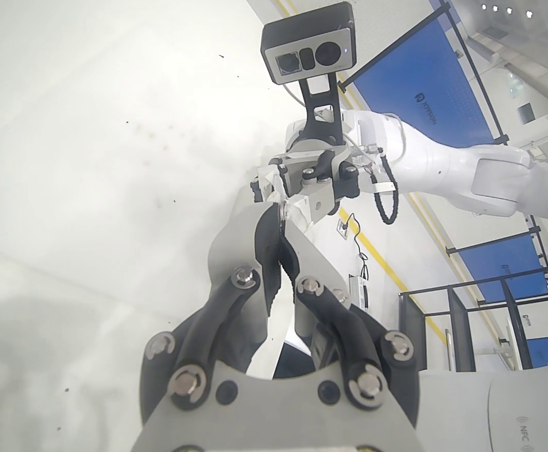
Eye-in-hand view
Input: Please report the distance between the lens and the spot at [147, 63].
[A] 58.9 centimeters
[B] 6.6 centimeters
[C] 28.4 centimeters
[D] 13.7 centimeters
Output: [C]
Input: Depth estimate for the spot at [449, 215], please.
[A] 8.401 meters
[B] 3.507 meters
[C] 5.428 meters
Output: [B]
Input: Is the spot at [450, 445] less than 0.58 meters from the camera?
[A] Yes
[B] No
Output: [A]
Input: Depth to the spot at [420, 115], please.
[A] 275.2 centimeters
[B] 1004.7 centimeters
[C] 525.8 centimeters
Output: [A]
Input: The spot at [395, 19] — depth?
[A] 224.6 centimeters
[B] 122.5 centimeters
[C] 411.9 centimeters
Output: [A]
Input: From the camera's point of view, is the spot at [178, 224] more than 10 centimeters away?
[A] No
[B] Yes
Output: [B]
